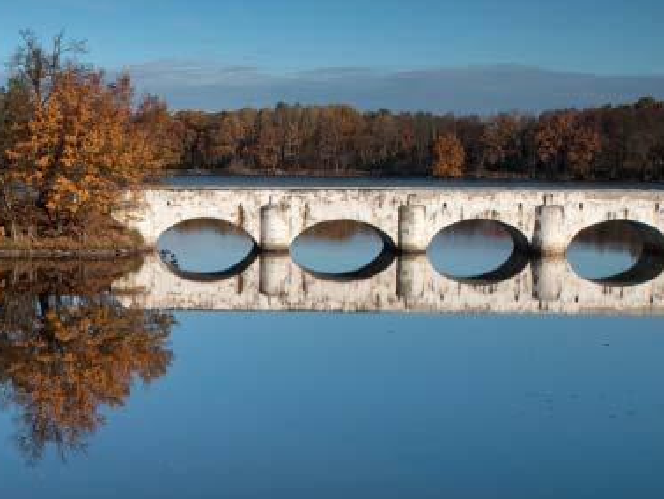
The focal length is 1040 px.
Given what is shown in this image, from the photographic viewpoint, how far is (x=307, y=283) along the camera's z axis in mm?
32008

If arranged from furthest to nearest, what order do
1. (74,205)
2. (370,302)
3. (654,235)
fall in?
1. (654,235)
2. (74,205)
3. (370,302)

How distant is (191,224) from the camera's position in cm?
5409

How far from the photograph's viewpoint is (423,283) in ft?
107

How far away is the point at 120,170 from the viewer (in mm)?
33815

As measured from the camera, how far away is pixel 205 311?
25.8 meters

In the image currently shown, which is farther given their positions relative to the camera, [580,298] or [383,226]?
[383,226]

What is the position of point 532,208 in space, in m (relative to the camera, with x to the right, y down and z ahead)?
(6.94, -1.46, 38.67)

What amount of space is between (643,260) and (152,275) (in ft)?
62.9

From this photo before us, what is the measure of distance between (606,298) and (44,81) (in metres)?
21.2

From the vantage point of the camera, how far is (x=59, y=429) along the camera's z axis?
1472cm

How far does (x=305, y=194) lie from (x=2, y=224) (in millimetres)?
10806

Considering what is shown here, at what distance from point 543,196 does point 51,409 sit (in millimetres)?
26152

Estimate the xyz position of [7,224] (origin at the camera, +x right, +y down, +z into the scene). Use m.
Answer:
(-11.37, -0.86, 35.19)

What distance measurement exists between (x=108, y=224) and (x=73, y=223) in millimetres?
1284

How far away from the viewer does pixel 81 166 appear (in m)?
33.3

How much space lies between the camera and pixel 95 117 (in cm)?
3379

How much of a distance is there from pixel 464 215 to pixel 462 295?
28.6 feet

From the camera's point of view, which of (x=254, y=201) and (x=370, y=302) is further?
(x=254, y=201)

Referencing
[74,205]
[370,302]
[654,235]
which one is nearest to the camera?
[370,302]

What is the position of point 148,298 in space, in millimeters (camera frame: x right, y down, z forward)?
(-4809, 1300, 26864)

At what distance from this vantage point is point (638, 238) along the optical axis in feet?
166

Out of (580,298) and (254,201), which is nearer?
(580,298)
